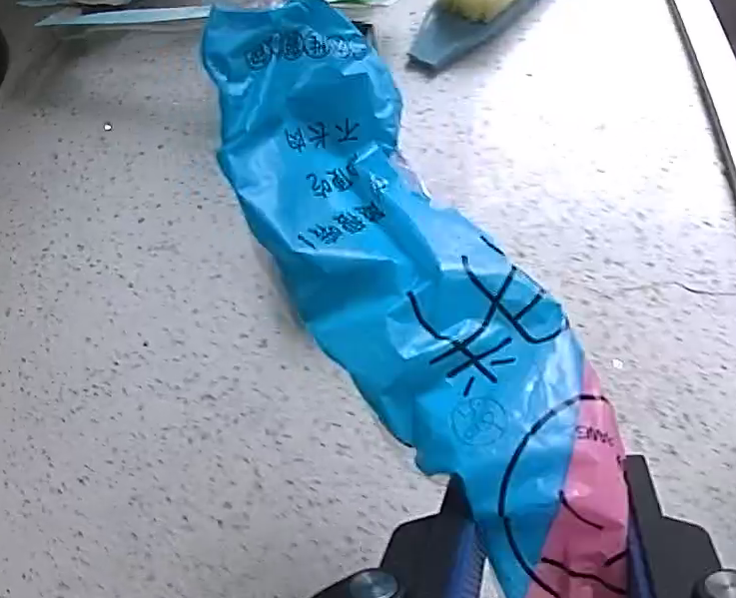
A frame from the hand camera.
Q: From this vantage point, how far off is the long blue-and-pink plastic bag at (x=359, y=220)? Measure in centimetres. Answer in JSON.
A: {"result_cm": 10.2}
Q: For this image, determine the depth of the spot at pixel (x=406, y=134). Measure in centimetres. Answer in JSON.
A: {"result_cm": 25.2}
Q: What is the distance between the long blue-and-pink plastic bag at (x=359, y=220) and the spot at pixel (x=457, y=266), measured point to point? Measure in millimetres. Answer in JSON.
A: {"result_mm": 18}
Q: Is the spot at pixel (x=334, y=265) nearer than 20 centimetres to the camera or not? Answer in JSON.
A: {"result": true}
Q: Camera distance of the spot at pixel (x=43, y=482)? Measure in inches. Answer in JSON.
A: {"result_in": 8.7}
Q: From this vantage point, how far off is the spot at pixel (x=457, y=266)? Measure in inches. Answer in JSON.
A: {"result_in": 3.9}
